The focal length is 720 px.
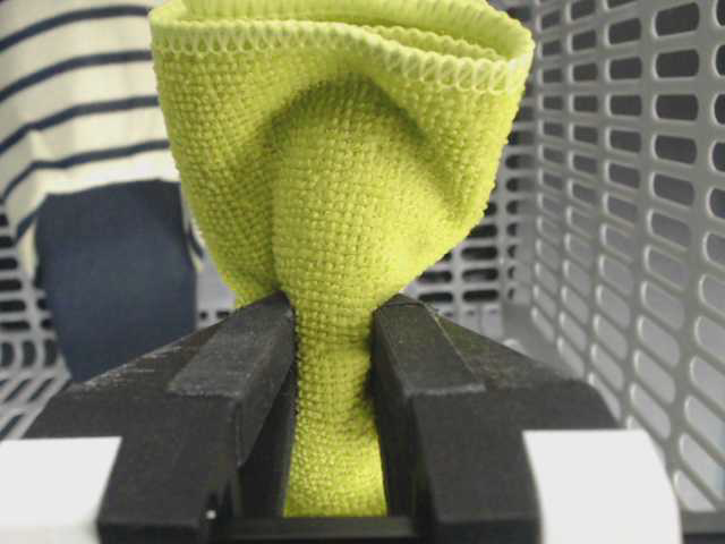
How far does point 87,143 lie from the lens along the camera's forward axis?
0.314 meters

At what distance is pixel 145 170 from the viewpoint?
1.054ft

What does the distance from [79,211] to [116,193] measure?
2.1 cm

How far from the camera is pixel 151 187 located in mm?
370

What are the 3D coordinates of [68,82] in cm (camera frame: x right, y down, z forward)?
(-12.2, -8.0, 31.2)

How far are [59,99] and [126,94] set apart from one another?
0.093 ft

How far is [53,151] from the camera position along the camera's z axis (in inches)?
12.42

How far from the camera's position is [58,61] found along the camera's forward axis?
0.311m

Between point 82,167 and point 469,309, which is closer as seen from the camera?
point 82,167

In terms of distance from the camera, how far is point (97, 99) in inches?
12.34

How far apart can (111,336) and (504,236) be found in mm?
243

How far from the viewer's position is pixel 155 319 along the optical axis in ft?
1.266

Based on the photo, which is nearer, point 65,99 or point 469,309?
point 65,99

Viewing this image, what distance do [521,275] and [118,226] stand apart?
248mm

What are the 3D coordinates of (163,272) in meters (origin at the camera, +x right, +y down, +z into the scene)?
(-0.098, 0.003, 0.382)

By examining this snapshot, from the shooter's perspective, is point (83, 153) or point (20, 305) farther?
point (20, 305)

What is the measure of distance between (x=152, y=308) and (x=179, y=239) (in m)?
0.040

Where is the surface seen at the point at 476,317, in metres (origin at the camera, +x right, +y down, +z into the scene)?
(0.083, 0.033, 0.472)

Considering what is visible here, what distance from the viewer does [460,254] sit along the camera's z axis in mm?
468

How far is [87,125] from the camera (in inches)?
12.34

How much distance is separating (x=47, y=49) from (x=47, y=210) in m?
0.087
